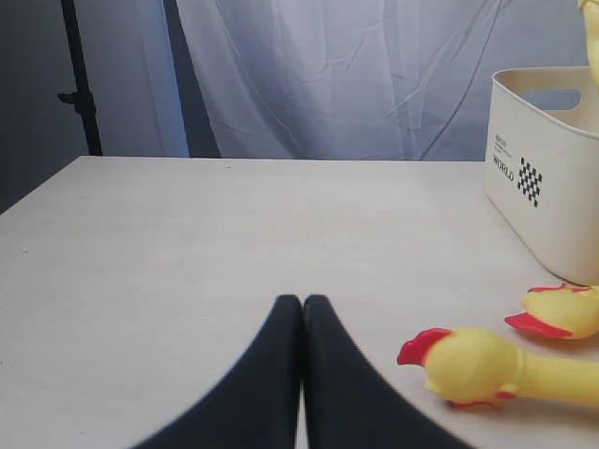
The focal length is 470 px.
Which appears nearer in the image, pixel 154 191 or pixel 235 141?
pixel 154 191

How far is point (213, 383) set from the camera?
0.350 meters

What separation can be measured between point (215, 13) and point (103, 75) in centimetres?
31.6

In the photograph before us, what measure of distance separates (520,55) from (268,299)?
1.896 ft

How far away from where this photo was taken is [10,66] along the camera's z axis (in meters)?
0.930

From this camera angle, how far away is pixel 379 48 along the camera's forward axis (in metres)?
0.750

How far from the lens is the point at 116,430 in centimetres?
32.1

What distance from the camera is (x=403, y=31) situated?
2.386ft

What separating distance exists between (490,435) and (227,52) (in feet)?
2.492

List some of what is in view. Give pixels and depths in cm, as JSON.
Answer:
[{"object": "pale curtain", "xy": [356, 73], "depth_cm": 78.4}, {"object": "dark stand", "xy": [84, 98], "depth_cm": 76.3}]

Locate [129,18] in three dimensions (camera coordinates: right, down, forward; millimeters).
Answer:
(-339, -412, 923)

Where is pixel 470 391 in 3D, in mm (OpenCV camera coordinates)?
(109, 106, 306)

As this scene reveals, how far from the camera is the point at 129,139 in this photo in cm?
107.9

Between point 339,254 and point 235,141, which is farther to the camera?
point 235,141

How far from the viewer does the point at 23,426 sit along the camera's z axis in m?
0.325

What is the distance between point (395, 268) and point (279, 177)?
0.249 m

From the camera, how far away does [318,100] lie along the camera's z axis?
836mm

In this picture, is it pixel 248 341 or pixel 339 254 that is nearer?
pixel 248 341
